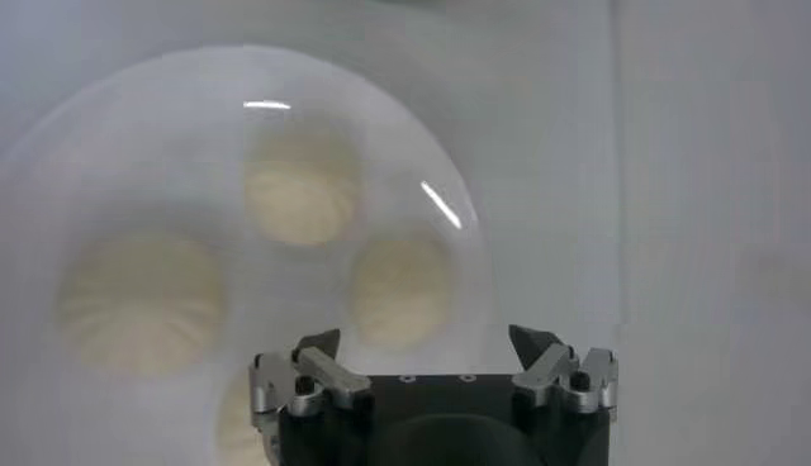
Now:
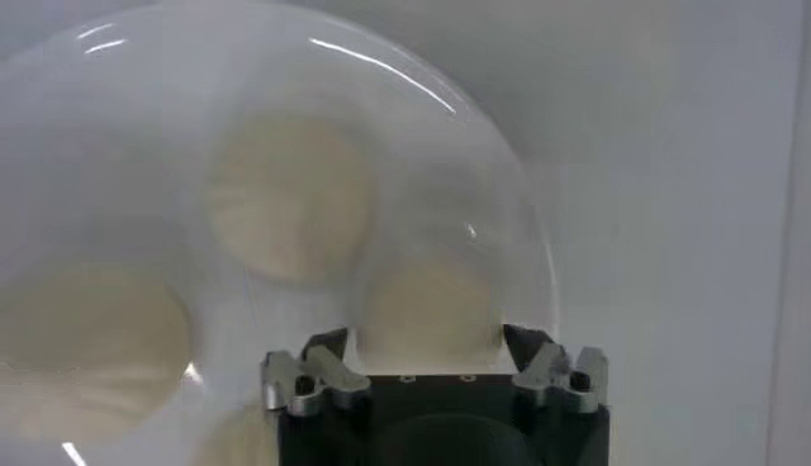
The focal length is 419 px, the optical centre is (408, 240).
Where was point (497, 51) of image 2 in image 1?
[435, 98]
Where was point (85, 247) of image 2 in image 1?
[141, 222]
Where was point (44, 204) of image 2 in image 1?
[114, 186]
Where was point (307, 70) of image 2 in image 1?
[315, 100]
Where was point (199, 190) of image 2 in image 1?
[232, 182]
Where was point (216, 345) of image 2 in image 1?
[240, 303]
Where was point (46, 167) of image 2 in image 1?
[119, 158]
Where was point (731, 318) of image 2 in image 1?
[596, 287]
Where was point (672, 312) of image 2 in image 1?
[558, 283]
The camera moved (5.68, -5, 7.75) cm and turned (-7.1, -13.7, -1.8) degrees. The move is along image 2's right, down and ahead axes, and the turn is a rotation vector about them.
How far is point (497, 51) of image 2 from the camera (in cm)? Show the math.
In image 1: (435, 98)
Lens distortion: small
With the camera's turn undone = (435, 98) rotated by (7.1, 13.7, 1.8) degrees = (550, 31)
Parallax in x = 550 - 497 = 53 px
Pixels from centre = 550 - 408 = 142 px
Depth = (focal length × move right - pixels from centre × move ahead) / parallax = (419 × 5.68 - 142 × 7.75) / 53 = (2379.92 - 1100.5) / 53 = 1279.42 / 53 = 24.1 cm
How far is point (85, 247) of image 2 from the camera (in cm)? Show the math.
In image 1: (141, 222)
Lens distortion: small
With the camera's turn undone = (141, 222) rotated by (7.1, 13.7, 1.8) degrees = (264, 168)
Parallax in x = 264 - 85 = 179 px
Pixels from centre = 264 - 408 = -144 px
Depth = (focal length × move right - pixels from centre × move ahead) / parallax = (419 × 5.68 - (-144) × 7.75) / 179 = (2379.92 - (-1116)) / 179 = 3495.92 / 179 = 19.5 cm
